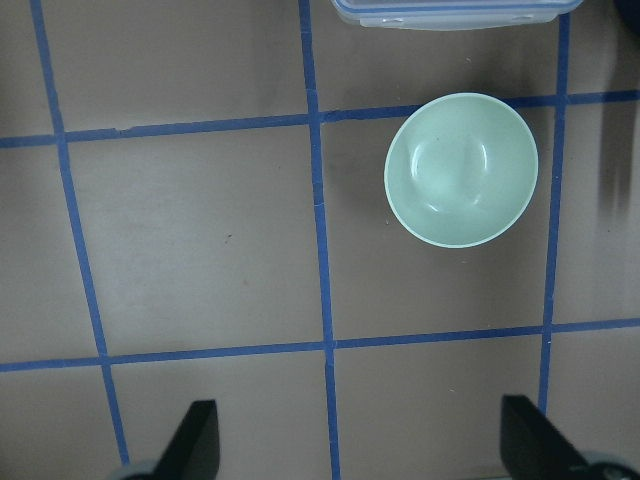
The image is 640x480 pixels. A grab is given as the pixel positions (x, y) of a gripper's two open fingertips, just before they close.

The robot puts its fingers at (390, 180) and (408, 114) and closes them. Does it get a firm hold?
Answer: No

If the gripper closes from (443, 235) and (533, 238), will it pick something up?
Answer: No

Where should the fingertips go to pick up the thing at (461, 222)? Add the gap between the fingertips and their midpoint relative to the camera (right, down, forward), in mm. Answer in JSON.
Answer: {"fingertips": [[419, 246], [445, 184]], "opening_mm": 63, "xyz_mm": [104, -23, 441]}

